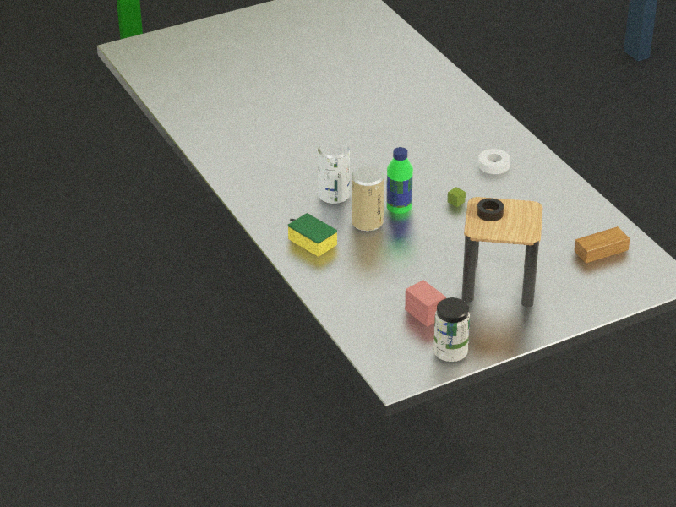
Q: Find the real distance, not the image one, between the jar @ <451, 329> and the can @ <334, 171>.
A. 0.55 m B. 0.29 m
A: A
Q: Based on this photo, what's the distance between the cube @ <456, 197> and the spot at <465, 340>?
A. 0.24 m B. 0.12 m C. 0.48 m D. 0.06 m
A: C
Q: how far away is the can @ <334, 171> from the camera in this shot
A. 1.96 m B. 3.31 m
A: B
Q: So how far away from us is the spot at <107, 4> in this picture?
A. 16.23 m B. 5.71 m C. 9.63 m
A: B
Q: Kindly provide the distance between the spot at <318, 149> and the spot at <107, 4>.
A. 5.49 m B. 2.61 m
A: B
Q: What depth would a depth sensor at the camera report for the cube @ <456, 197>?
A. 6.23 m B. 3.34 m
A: B
